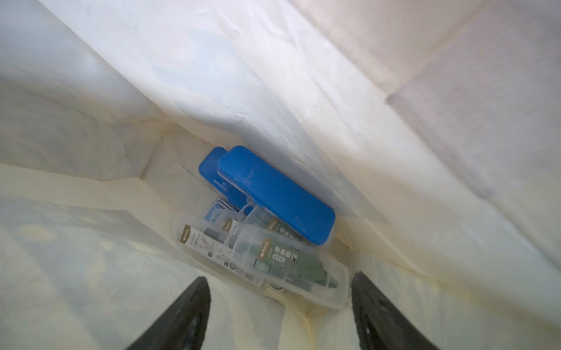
Between the spot at (181, 281) and the cream canvas bag at (394, 91), which is nearer the lens?
cream canvas bag at (394, 91)
Is the spot at (121, 211) set back farther from the camera than the spot at (251, 315)? Return a boolean.
True
what depth is the spot at (88, 242) at
(Unit: millimeters)
133
Can you measure the spot at (121, 211) to the spot at (251, 315) in millimeters?
188
For this image, determine the depth of the spot at (135, 201). (Unit: millimeters)
265
the depth at the spot at (296, 83) in millimeters?
95
